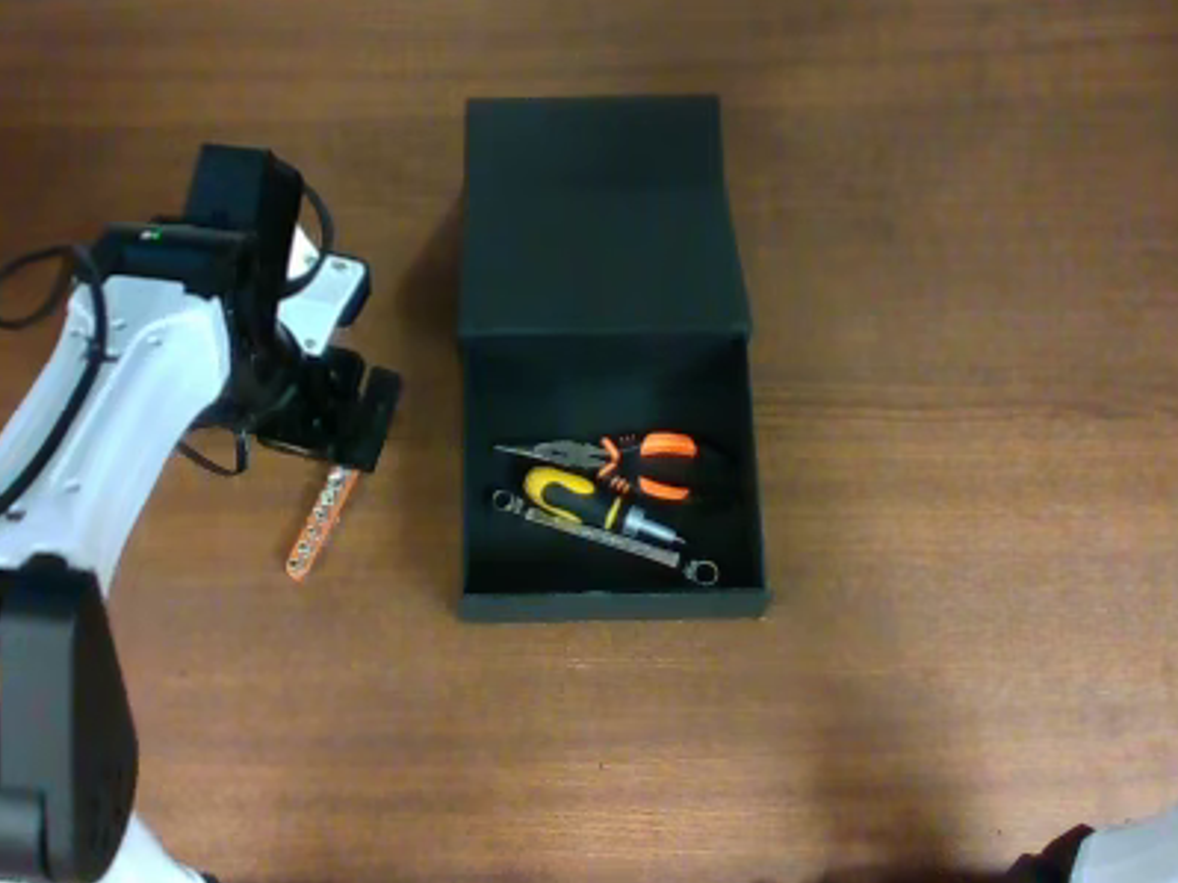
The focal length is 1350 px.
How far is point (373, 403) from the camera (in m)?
0.803
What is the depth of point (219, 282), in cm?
60.6
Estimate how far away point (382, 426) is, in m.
0.798
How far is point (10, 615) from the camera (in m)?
0.444
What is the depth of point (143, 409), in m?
0.547
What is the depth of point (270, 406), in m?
0.750
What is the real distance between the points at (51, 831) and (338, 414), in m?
0.354
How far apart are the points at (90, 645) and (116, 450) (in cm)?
9.1
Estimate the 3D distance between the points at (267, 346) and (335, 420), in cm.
12.2
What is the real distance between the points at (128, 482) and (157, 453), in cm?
3.4
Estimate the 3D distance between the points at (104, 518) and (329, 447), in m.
0.268
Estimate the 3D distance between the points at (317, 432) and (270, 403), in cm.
4.2
